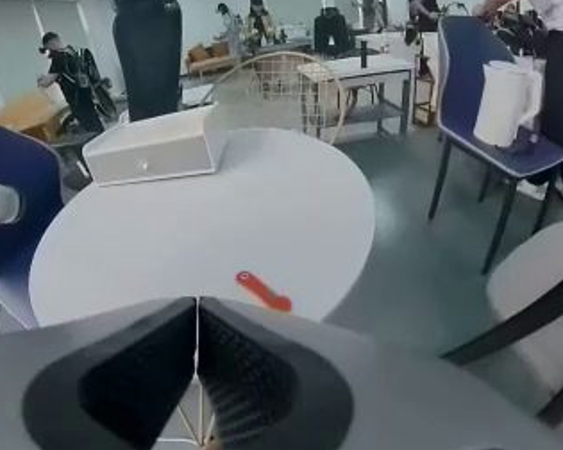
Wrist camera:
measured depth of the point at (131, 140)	39.3 centimeters
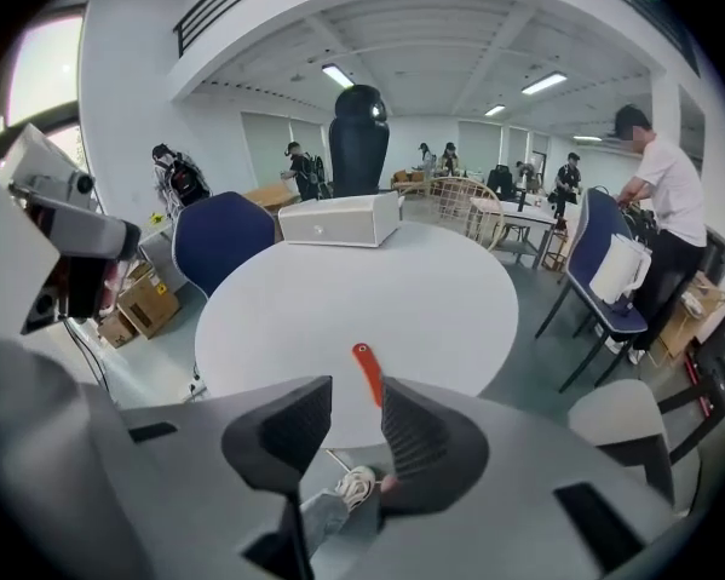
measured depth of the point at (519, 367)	73.7 centimeters
